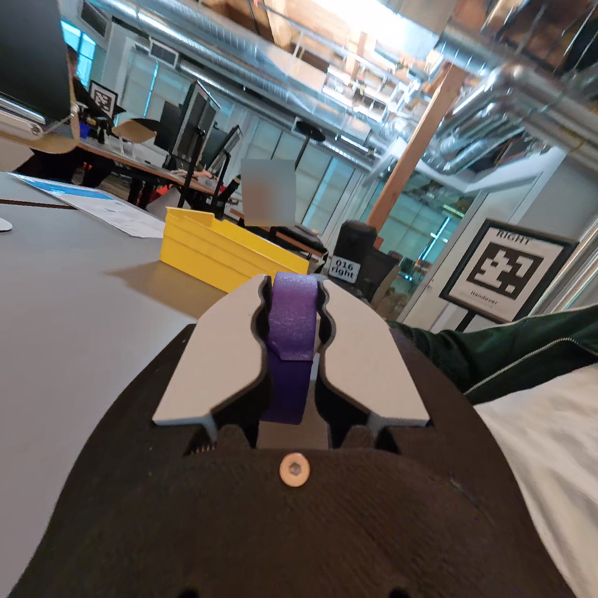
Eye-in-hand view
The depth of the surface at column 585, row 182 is 7.8 feet.
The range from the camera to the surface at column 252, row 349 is 0.3 feet.
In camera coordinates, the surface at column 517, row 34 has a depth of 7.2 feet.
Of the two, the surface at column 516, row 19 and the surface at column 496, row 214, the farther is the surface at column 496, row 214.
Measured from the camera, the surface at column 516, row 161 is 10.0 feet away.
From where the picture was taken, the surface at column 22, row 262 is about 1.0 feet away.
